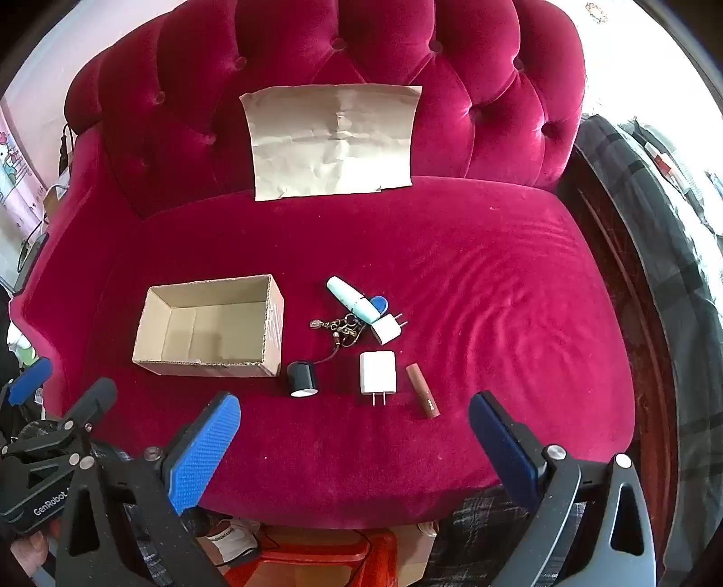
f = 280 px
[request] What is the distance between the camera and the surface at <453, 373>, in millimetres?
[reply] about 341 millimetres
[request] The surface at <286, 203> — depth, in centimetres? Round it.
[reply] about 48 centimetres
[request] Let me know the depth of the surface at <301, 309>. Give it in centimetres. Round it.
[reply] about 38 centimetres
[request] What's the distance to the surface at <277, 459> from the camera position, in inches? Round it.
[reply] about 12 inches
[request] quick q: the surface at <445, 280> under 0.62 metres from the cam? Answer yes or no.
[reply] yes
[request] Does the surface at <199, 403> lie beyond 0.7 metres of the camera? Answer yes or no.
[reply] no
